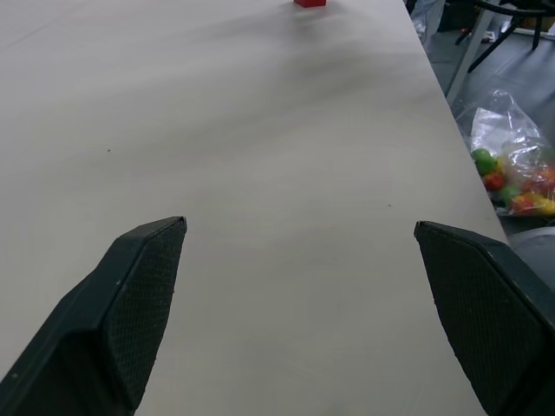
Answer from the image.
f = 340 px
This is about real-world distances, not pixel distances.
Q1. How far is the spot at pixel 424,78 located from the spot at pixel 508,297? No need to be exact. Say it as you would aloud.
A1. Two hundred sixty-seven millimetres.

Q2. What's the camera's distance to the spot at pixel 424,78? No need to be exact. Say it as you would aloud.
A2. Two hundred eighty-five millimetres.

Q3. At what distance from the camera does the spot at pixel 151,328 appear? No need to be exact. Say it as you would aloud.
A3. Seventy-three millimetres.

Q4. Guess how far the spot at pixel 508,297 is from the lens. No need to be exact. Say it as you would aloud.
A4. Sixty-three millimetres.

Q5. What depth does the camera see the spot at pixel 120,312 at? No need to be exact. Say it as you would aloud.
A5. Sixty-one millimetres.

